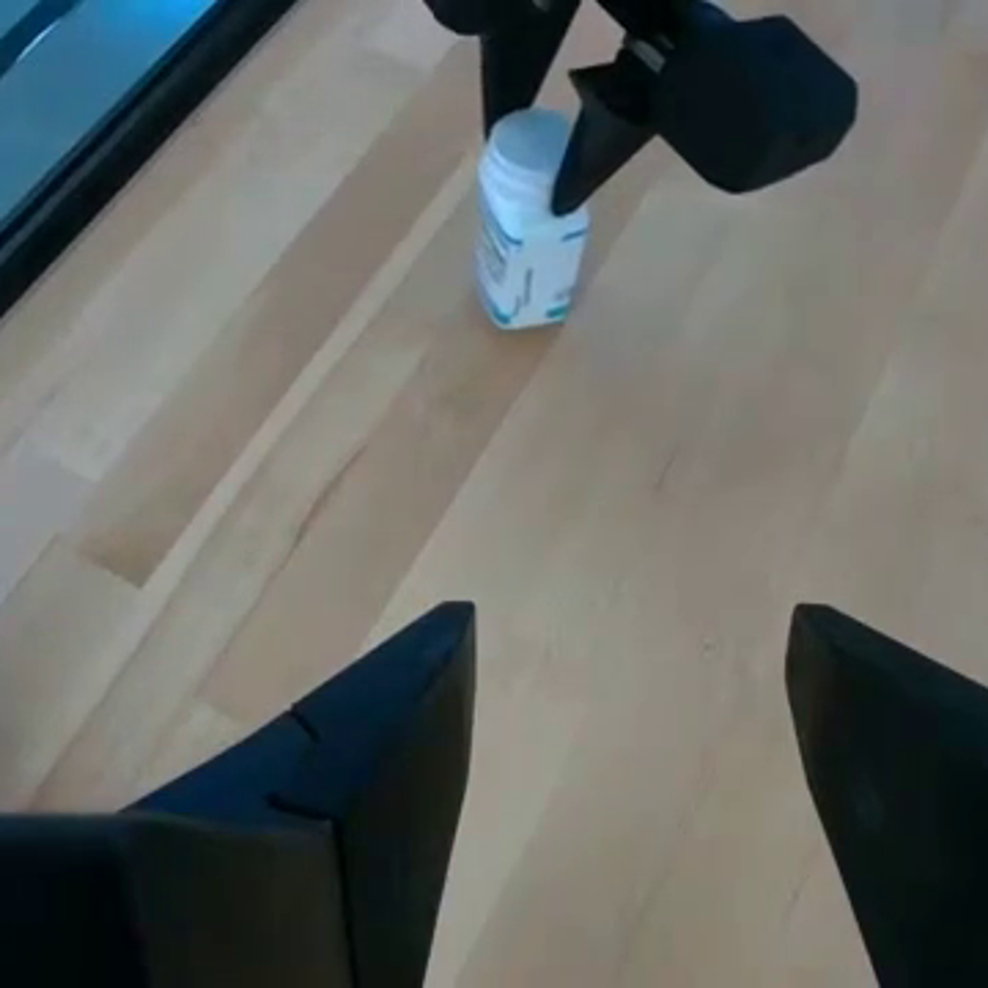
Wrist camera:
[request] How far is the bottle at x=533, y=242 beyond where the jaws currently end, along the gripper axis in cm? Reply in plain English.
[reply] Close to 27.7 cm.
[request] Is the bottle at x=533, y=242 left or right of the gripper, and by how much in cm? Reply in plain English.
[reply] Close to 1.8 cm to the left.
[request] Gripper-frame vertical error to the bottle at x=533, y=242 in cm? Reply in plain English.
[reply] Roughly 3.1 cm up.
